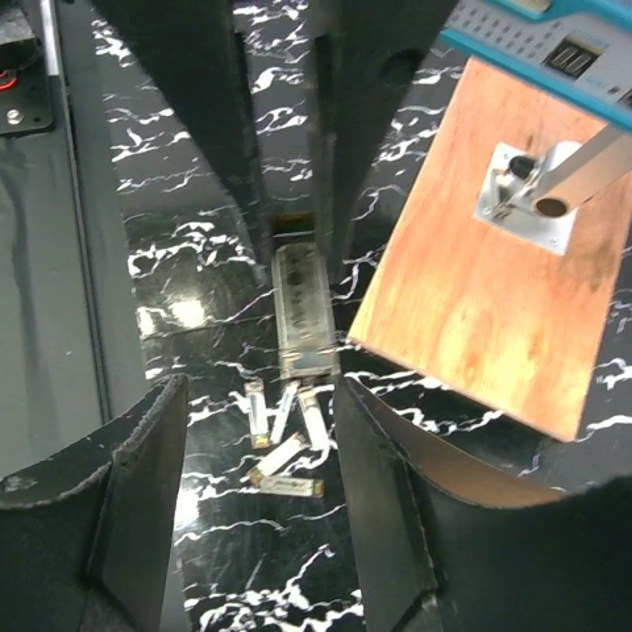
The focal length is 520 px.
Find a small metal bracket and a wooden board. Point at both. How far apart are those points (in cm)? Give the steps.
Small metal bracket: pixel (19, 111), depth ≈ 52.0 cm
Wooden board: pixel (469, 306), depth ≈ 48.9 cm
Offset across the image ≈ 48.7 cm
Depth offset = 52.0 − 48.9 = 3.1 cm
Distance = √(offset across the image² + depth offset²) = √(48.7² + 3.1²) = 48.8 cm
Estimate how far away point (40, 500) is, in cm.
6.2
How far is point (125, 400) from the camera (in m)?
0.45
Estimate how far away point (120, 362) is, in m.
0.46
